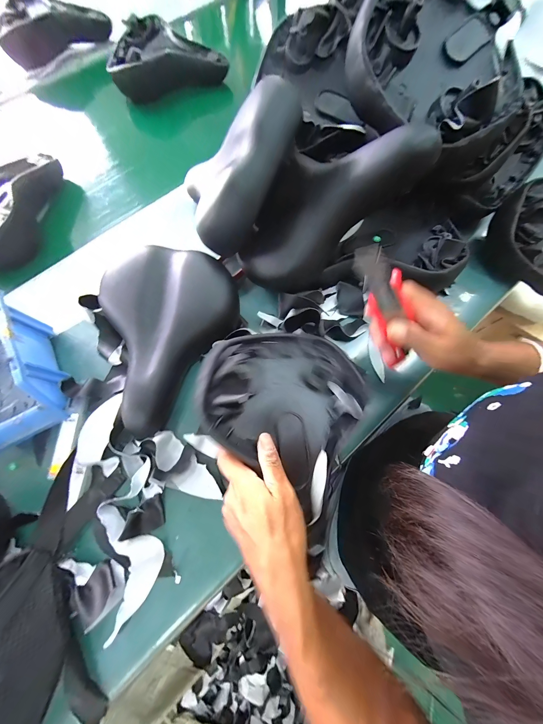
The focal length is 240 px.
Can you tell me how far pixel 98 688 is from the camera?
251 mm

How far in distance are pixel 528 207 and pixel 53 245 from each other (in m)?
0.787

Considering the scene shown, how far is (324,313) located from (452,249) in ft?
0.595

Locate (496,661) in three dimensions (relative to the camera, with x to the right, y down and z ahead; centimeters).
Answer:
(9.9, 13.2, 10.8)

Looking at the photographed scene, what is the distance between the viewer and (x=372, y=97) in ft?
0.845

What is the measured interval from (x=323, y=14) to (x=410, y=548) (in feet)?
1.961

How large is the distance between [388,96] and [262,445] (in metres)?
0.378

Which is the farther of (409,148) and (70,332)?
(70,332)

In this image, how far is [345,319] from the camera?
37.0 centimetres

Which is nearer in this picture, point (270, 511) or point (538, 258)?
point (270, 511)

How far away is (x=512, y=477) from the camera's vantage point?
16.7 cm

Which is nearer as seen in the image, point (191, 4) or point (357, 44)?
point (357, 44)

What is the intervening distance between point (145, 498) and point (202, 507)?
70mm

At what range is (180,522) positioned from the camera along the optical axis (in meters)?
0.296

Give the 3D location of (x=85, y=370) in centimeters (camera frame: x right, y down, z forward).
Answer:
(-27.3, 1.2, 35.8)

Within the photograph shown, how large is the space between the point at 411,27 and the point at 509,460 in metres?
0.404

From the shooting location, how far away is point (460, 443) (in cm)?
19.1

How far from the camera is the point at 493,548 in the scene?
0.438 ft

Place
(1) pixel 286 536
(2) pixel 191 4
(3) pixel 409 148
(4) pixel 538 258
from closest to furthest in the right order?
(1) pixel 286 536 < (3) pixel 409 148 < (4) pixel 538 258 < (2) pixel 191 4

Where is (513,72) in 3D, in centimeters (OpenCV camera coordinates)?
(25.5, -30.4, 25.7)

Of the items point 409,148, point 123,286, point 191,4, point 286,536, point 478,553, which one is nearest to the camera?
point 478,553

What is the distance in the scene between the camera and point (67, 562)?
28.2cm

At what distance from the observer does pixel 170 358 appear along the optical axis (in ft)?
1.013
